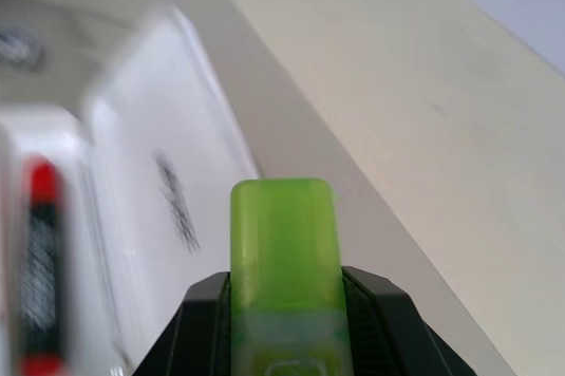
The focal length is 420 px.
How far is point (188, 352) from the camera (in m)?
0.066
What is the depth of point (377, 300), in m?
0.075
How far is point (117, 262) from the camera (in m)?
0.220
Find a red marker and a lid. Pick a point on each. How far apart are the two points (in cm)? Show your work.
Red marker: at (42, 338), depth ~ 19.1 cm
Lid: at (163, 171), depth ~ 22.6 cm
Offset across the image ~ 9.6 cm
Depth offset = 22.6 - 19.1 = 3.5 cm
Straight-line distance = sqrt(offset across the image**2 + depth offset**2) = sqrt(9.6**2 + 3.5**2) = 10.2 cm
